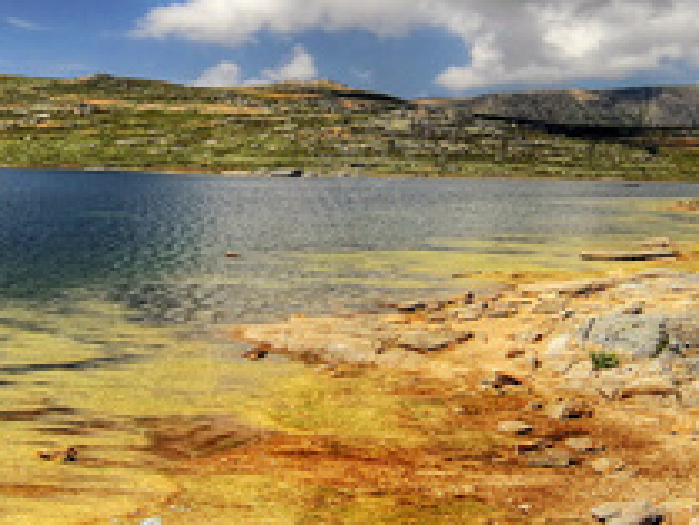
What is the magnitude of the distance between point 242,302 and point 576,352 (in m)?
14.3

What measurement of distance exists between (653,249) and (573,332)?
100 ft

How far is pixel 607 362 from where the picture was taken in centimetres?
2091

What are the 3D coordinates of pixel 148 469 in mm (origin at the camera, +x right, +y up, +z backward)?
(-3031, -3186, -15210)

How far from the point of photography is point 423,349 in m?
24.8

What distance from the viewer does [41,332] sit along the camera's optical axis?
27.6 m

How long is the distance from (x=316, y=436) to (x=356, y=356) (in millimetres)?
6973

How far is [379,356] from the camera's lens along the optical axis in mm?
24166

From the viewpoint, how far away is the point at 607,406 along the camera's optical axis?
61.2ft

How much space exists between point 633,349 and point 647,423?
4.54m

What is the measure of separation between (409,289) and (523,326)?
1075 cm

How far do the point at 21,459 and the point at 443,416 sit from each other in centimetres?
761

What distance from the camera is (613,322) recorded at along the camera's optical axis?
2297cm

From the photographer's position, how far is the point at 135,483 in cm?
1446

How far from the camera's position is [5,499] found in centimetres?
1364

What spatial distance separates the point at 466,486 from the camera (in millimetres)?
14323

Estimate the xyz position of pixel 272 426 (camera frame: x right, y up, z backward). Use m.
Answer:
(-1.34, -3.01, -18.00)

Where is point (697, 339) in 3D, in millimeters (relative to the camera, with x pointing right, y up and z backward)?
(7801, -1703, -20945)
